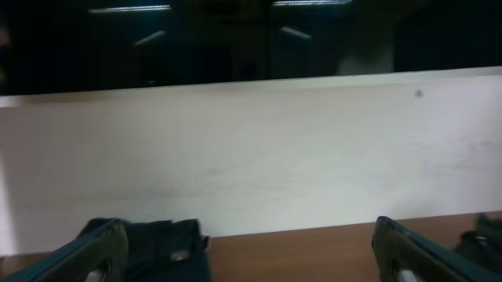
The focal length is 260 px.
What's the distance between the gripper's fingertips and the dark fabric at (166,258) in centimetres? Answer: 39.3 centimeters
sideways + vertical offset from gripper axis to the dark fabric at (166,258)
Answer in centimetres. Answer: left by 14.3 centimeters / down by 29.0 centimeters
